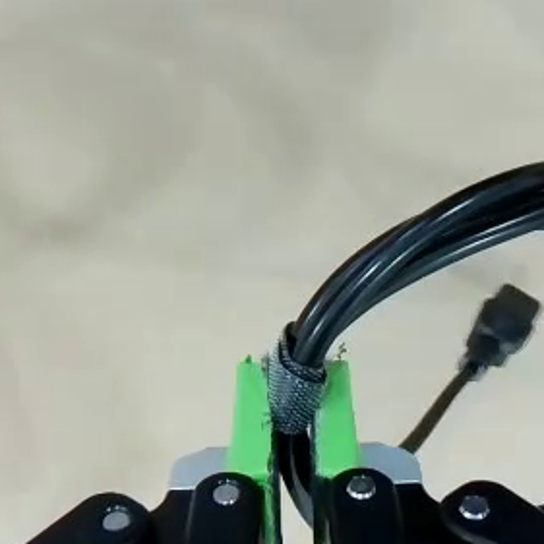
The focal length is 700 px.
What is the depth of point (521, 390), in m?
0.340
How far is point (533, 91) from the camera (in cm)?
31.2
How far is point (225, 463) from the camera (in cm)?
11.4
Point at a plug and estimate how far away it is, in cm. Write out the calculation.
Location: (506, 320)
Opposite edges: (477, 378), (520, 291)
Apparent size = √((520 − 477)² + (378 − 291)²) = 97 px
Physical size ≈ 4.8 cm
Depth = focal length × physical size ÷ apparent size = 700 × 4.8 ÷ 97 = 34.6 cm
